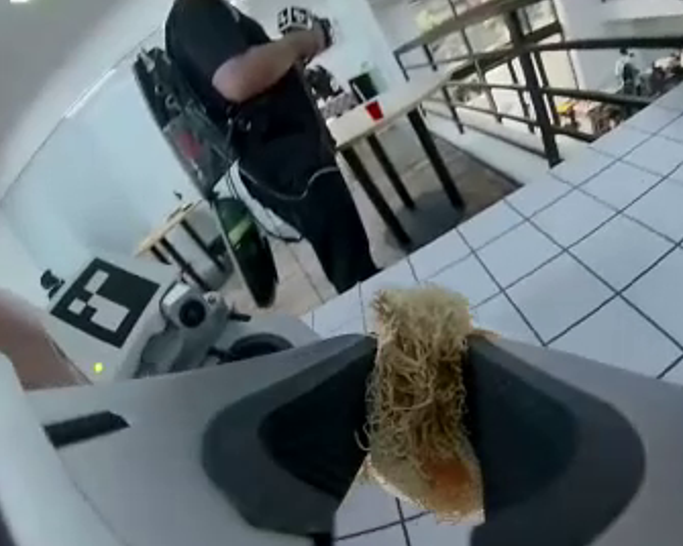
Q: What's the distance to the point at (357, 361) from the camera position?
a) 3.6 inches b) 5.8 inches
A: a
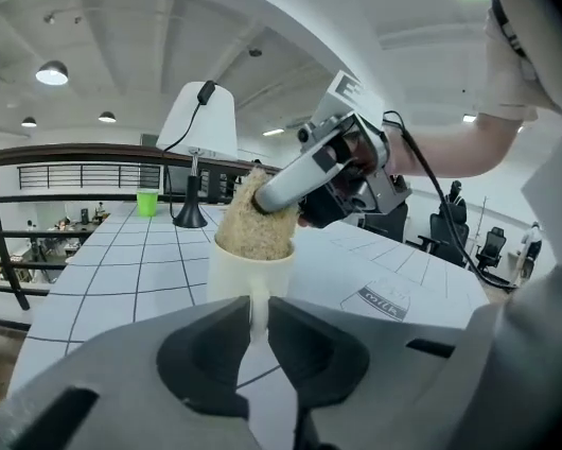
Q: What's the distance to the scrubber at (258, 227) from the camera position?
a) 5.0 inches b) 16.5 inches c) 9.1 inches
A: a
